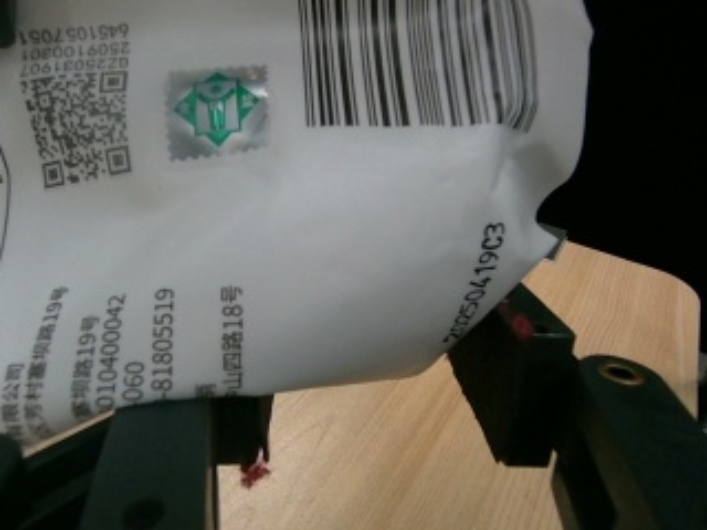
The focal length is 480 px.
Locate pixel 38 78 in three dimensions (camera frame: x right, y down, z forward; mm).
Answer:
(-38, -22, 55)

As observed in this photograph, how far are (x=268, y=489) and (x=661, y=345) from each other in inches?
8.48

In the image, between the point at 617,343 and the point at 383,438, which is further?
the point at 617,343

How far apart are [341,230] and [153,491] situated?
1.30 inches

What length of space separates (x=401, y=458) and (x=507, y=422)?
0.126 meters

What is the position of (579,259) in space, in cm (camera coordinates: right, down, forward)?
(14.9, -0.4, 32.9)

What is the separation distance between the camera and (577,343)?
0.852 feet

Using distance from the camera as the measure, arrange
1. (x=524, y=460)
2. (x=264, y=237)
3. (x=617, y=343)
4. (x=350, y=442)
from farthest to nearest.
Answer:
(x=617, y=343) → (x=350, y=442) → (x=524, y=460) → (x=264, y=237)

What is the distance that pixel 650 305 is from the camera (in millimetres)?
291

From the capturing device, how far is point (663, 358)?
254 millimetres

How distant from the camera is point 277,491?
0.173 meters

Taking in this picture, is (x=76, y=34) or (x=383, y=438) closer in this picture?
(x=76, y=34)

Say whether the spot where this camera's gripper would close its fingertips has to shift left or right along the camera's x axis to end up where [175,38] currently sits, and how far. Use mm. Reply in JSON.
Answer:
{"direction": "left", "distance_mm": 23}

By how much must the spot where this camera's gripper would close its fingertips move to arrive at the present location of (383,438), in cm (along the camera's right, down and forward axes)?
(1.1, 6.3, 8.3)

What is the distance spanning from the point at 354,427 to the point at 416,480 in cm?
3.2

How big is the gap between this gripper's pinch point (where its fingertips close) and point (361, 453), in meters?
0.101

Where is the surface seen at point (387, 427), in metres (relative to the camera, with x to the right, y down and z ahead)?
(0.014, 0.068, 0.202)

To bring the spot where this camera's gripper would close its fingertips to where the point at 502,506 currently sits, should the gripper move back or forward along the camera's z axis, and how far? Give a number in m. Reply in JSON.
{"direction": "forward", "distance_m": 0.064}

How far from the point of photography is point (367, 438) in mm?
196

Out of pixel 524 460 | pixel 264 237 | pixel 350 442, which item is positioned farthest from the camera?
pixel 350 442

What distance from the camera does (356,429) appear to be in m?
0.199

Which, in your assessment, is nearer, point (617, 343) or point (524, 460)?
point (524, 460)

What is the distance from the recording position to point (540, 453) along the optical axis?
0.077 metres

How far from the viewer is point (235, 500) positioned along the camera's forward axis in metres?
0.168

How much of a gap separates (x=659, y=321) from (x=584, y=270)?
0.052 metres

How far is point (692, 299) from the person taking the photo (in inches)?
11.85
